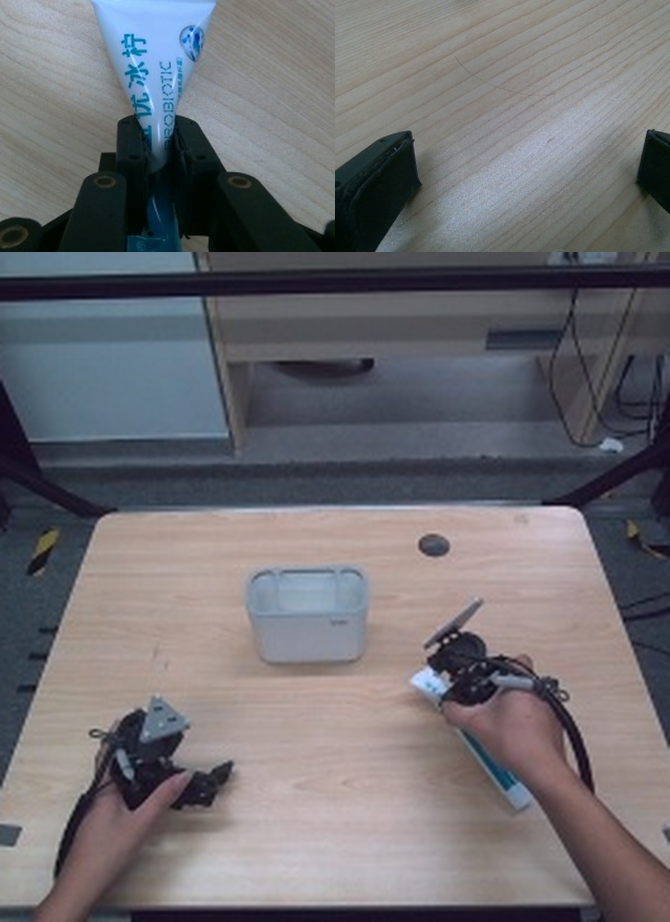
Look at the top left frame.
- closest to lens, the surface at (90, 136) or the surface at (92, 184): the surface at (92, 184)
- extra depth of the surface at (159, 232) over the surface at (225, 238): 0.8 in
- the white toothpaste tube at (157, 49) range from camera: 3.3 in
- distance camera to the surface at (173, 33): 3.3 in
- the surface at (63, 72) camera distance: 5.0 in
